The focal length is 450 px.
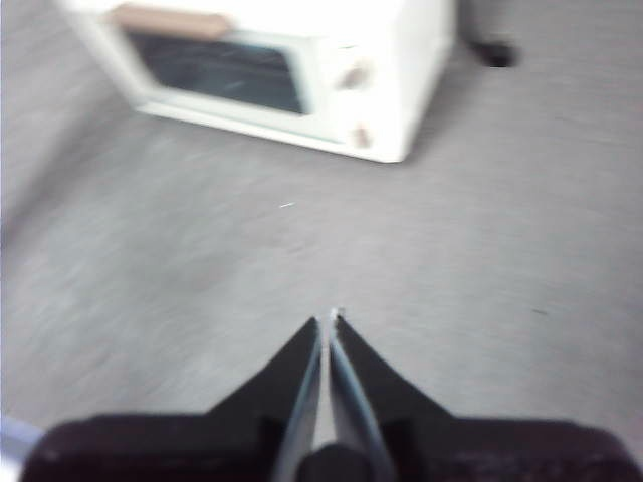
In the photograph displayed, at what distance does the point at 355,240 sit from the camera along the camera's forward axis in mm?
490

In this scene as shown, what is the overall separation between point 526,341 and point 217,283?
312mm

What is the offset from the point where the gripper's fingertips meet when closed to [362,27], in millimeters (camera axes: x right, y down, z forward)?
(26, -195, 229)

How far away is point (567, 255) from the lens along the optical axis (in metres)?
0.444

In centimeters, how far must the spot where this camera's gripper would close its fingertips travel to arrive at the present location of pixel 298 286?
34.1

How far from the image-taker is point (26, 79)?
0.731 meters

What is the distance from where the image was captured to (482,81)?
0.577 meters

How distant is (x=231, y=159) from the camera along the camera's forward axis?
22.74 inches

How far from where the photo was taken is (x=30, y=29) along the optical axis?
80.6 cm

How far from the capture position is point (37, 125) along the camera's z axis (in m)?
0.669

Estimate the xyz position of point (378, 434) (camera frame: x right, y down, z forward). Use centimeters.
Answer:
(0.8, 3.2, 7.4)

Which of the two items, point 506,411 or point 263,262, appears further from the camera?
point 263,262

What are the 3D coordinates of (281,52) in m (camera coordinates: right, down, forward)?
(-0.045, -0.176, 0.427)

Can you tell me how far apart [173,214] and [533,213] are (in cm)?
40.7

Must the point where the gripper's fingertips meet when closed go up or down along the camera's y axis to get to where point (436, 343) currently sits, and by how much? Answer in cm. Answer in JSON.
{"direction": "down", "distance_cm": 7.1}

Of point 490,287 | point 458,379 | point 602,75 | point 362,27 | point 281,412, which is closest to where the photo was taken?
point 281,412

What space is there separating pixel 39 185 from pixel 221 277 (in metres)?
0.313

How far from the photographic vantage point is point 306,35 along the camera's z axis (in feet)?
1.290

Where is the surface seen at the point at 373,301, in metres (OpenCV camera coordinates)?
(0.044, 0.062, 0.451)

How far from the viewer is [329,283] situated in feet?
1.538

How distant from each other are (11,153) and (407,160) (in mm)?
557

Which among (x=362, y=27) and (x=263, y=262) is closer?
(x=362, y=27)

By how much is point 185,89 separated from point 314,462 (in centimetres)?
54.3

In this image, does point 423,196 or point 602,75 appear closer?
point 423,196

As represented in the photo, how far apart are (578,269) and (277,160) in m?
0.353

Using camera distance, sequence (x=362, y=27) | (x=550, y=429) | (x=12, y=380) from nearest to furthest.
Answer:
(x=550, y=429), (x=362, y=27), (x=12, y=380)

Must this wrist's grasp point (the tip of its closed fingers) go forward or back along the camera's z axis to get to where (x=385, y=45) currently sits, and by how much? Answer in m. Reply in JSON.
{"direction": "forward", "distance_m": 0.236}
